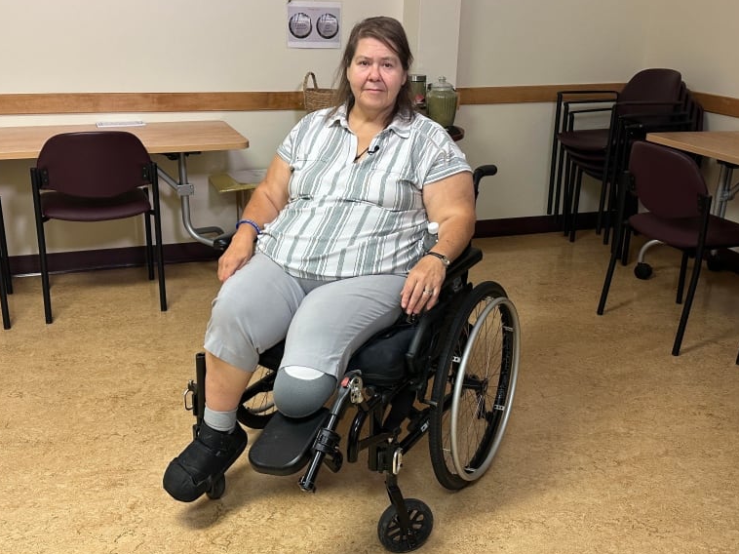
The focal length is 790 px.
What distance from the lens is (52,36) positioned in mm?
3414

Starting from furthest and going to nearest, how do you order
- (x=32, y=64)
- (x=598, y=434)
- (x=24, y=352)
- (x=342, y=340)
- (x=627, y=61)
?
1. (x=627, y=61)
2. (x=32, y=64)
3. (x=24, y=352)
4. (x=598, y=434)
5. (x=342, y=340)

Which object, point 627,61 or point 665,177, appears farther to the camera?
point 627,61

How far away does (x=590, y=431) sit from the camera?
248 cm

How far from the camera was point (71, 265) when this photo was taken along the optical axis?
12.2 feet

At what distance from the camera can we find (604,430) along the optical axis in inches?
97.9

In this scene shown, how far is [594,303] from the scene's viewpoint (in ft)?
11.4

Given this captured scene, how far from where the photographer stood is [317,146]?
2196 millimetres

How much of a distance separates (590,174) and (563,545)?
2.53m

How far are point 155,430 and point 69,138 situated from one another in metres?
1.19

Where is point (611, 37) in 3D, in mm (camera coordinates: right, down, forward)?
(1332, -1316, 4349)

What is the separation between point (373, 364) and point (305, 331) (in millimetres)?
178

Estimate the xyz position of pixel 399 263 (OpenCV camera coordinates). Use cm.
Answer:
(8, -3, 203)

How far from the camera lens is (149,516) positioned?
2.02 metres

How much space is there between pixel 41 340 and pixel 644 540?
2.23m

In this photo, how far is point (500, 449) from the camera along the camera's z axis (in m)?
2.38

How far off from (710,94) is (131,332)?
3016 mm

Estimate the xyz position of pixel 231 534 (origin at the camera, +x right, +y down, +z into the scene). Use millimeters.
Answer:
(-343, 638, 1965)

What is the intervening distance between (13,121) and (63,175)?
2.27 ft

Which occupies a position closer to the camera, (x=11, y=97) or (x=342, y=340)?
(x=342, y=340)

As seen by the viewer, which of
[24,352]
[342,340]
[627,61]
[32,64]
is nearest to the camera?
[342,340]

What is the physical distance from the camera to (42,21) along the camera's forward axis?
3382 millimetres

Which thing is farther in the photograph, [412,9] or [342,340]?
[412,9]
